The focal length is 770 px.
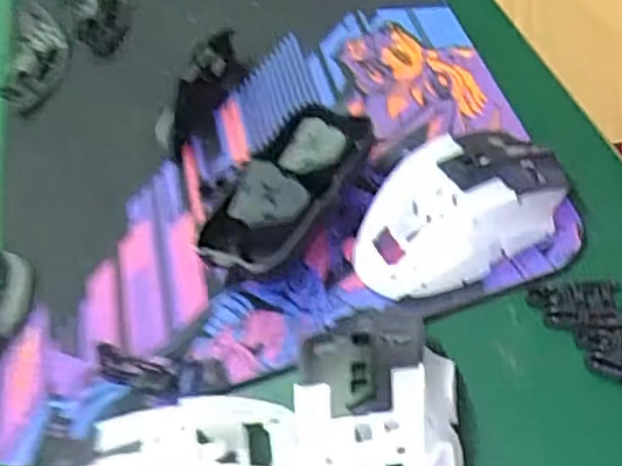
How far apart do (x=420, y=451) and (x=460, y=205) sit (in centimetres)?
11.8

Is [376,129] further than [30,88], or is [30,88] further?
[30,88]

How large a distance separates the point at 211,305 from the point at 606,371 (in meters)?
0.193

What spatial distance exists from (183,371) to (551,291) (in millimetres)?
174

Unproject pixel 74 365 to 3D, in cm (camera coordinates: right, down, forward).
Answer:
(-11.0, 6.3, 39.9)

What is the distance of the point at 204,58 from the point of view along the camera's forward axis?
1.652 feet

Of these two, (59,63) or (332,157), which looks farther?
(59,63)

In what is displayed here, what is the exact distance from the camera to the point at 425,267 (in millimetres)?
365

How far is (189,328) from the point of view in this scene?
1.291ft

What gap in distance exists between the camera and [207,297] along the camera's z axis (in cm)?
40.0

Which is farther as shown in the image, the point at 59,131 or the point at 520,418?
the point at 59,131

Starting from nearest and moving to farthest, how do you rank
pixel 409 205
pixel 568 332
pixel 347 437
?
pixel 347 437 < pixel 568 332 < pixel 409 205

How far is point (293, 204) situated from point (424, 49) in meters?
0.159

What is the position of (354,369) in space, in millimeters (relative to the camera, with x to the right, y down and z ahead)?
(19, 56, 322)

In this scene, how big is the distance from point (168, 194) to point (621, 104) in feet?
1.088

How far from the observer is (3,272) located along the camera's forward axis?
450mm

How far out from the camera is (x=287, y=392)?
1.205 feet

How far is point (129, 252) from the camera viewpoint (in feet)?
1.422

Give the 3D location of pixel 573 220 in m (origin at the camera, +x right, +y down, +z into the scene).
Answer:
(0.132, -0.006, 0.375)

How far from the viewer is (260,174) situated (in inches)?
16.26

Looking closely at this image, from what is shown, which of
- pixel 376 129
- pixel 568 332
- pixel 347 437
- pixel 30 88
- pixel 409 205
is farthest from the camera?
pixel 30 88

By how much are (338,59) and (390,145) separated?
88 mm

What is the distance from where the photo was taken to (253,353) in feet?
1.234
